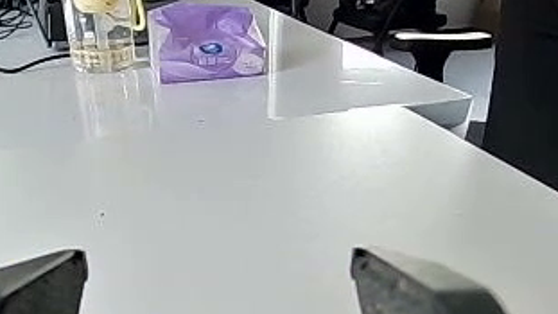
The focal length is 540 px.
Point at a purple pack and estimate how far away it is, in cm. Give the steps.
Location: (201, 40)
Edge pixels: (152, 45), (261, 35)
Size in pixels = √((261 − 152)² + (45 − 35)²) = 109 px
Real size ≈ 12.0 cm
Depth = focal length × real size / size in pixels = 540 × 12.0 / 109 = 59.4 cm
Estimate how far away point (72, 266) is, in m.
0.10
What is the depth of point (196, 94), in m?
0.56
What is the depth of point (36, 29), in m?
0.83
